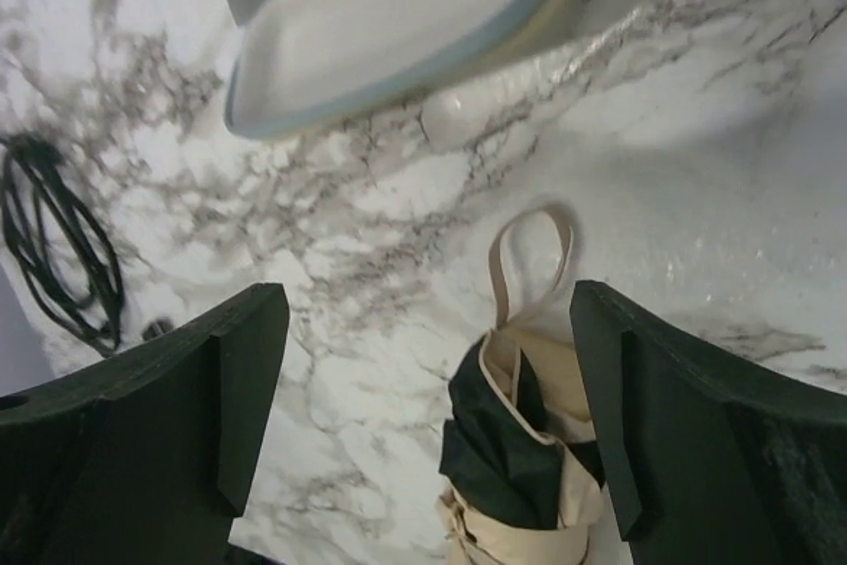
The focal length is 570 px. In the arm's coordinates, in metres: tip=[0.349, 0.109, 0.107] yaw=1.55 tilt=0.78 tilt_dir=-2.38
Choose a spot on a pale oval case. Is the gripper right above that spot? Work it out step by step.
Pale oval case: at (390, 2)
Spot straight below the gripper: (574, 202)
Error right in the picture ≈ -0.086 m
Error up in the picture ≈ 0.075 m
Picture right, in the arm's axes = (cos(yaw), sin(yaw)) = (cos(1.55), sin(1.55)) = (0.021, 1.000)
Picture up, in the arm's axes = (-sin(yaw), cos(yaw)) = (-1.000, 0.021)
Move = error right × picture right + error up × picture up = -0.086 × (0.021, 1.000) + 0.075 × (-1.000, 0.021) = (-0.077, -0.084) m
New position = tip + move = (0.349, 0.109) + (-0.077, -0.084) = (0.272, 0.025) m
Length of the move = √((-0.077)² + (-0.084)²) = 0.114 m
Lined up (within 0.02 m)? 0.114 ≥ 0.02, so no
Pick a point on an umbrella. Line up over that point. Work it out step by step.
Umbrella: at (528, 450)
Spot straight below the gripper: (574, 202)
Error right in the picture ≈ 0.008 m (measured parallel to the ground, though from here the point appears left of the landing spot)
Error up in the picture ≈ -0.082 m
Picture right, in the arm's axes = (cos(yaw), sin(yaw)) = (cos(1.55), sin(1.55)) = (0.021, 1.000)
Picture up, in the arm's axes = (-sin(yaw), cos(yaw)) = (-1.000, 0.021)
Move = error right × picture right + error up × picture up = 0.008 × (0.021, 1.000) + (-0.082) × (-1.000, 0.021) = (0.082, 0.006) m
New position = tip + move = (0.349, 0.109) + (0.082, 0.006) = (0.431, 0.115) m
Length of the move = √(0.082² + 0.006²) = 0.082 m
Already lined up (within 0.02 m)? 0.082 ≥ 0.02, so no
